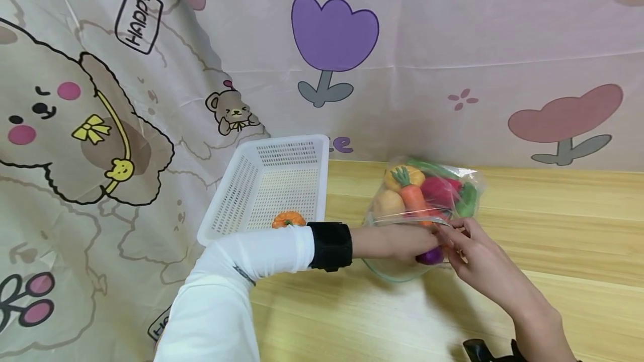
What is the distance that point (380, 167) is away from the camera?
64.0cm

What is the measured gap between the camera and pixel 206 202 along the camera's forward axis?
0.557 metres

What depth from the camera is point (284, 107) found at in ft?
1.816

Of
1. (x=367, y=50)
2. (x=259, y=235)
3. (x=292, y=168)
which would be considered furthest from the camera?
(x=292, y=168)

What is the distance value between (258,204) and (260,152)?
17.2cm

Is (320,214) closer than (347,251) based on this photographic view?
No

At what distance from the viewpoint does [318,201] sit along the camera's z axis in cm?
48.0

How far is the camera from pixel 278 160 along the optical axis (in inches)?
27.08

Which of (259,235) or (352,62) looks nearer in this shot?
(259,235)

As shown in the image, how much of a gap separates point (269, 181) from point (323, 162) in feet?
0.682

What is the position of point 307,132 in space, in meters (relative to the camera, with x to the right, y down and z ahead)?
(-0.031, -0.148, 0.627)

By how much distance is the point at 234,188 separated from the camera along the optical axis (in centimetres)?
59.6

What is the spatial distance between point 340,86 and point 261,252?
15.02 inches

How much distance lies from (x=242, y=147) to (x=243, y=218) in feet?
0.737

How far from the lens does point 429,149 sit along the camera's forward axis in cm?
55.0

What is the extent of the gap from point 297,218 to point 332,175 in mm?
205

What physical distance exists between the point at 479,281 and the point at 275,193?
49.2 centimetres

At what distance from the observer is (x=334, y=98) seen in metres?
0.500

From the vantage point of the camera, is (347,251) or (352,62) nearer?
(347,251)

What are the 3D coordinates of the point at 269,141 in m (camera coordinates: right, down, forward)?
(-0.141, -0.127, 0.666)

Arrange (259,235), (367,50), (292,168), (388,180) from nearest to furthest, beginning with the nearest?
(259,235), (367,50), (388,180), (292,168)

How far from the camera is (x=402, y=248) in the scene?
32.8cm

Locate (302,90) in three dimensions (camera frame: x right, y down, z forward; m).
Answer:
(-0.034, -0.216, 0.494)
